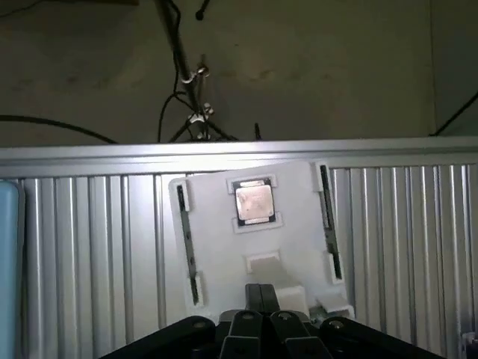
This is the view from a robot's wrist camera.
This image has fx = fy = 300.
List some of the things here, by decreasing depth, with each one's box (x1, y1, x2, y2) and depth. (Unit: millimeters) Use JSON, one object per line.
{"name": "black tripod", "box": [155, 0, 238, 142], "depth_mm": 534}
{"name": "white plastic tray", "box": [170, 162, 353, 320], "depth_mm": 360}
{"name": "silver computer processor", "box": [235, 180, 274, 224], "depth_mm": 345}

